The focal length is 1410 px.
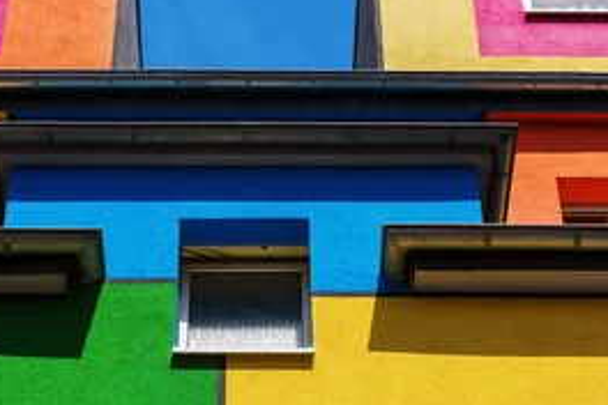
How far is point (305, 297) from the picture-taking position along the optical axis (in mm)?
9848

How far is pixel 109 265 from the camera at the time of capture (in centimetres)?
975

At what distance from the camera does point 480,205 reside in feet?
33.7

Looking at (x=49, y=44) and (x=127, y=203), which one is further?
(x=49, y=44)

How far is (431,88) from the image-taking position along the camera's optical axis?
11.8 metres

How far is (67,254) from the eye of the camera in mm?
9395

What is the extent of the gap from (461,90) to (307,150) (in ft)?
6.29

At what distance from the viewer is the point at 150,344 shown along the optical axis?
9.21m

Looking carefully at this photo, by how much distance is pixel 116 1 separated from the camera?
12987 mm

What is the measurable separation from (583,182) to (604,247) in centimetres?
210

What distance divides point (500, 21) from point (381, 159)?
9.50 ft

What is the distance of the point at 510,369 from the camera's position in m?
9.05

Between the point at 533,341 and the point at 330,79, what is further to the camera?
the point at 330,79

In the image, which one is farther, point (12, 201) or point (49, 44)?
point (49, 44)

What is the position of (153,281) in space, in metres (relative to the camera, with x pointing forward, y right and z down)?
(9.65, -1.04, 0.55)

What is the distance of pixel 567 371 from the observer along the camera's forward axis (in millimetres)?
9044

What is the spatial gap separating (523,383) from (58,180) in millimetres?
3748

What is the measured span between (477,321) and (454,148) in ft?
5.39

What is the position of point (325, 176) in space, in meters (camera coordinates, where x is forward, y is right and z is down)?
(10.46, 0.16, -0.20)

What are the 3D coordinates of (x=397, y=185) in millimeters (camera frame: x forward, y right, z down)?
(10428, 688, -127)

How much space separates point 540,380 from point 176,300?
8.13 feet
